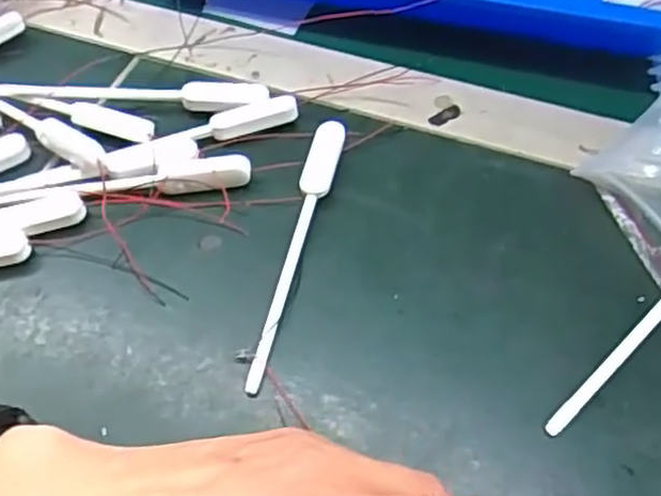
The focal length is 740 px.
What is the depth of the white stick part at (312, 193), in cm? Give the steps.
Opposite edges: (336, 121), (245, 394)
Real size ≈ 13.2 cm
Size in pixels = √((336 − 245)² + (394 − 121)²) = 288 px
Distance from the camera = focal length × real size ÷ size in pixels = 740 × 13.2 ÷ 288 = 33.9 cm
